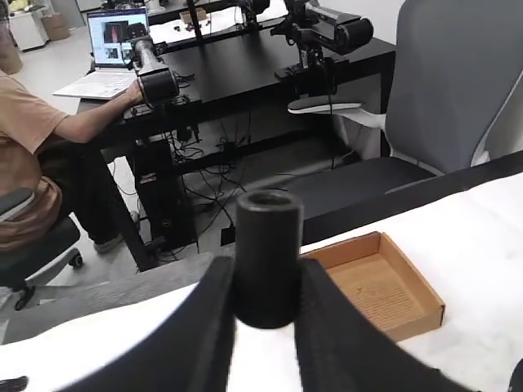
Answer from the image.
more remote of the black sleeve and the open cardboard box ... the open cardboard box
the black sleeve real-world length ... 3.6 centimetres
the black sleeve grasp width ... 1.7 centimetres
